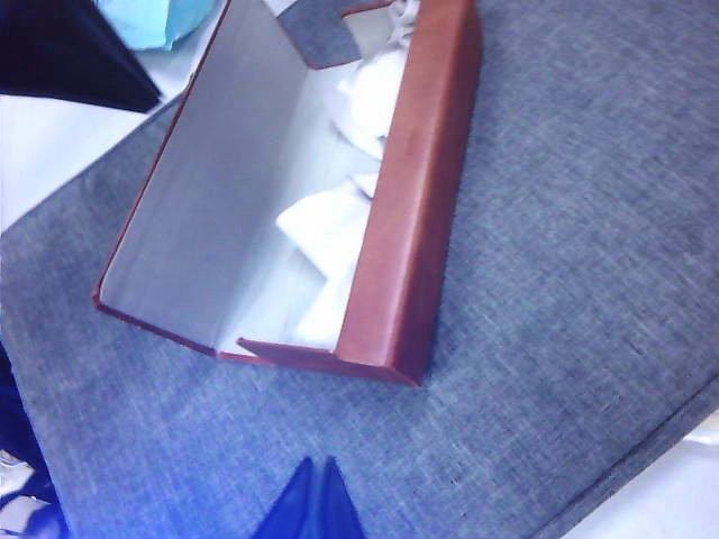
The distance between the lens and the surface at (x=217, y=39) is 20.8 cm.
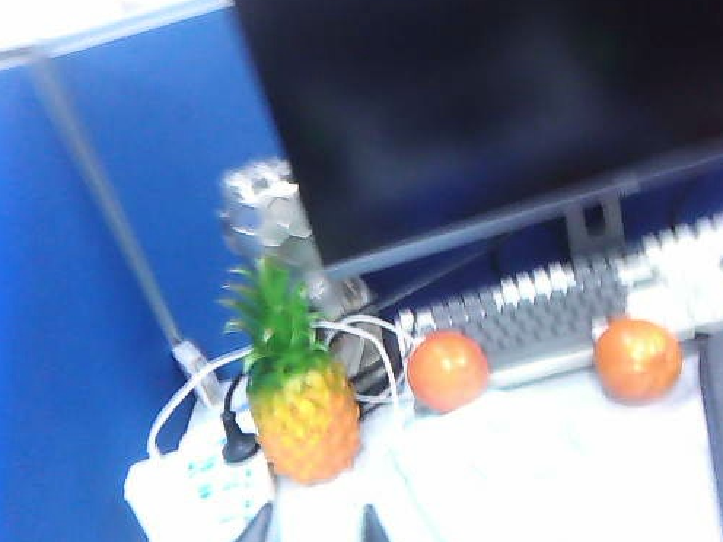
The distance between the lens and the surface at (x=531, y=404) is 65.5 cm.
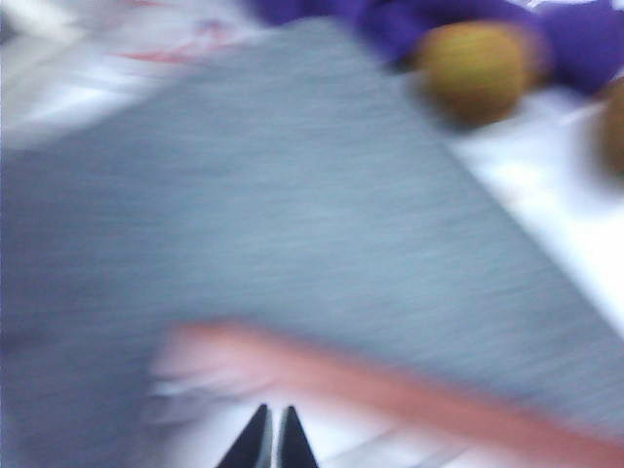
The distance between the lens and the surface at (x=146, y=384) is 19.3 cm.
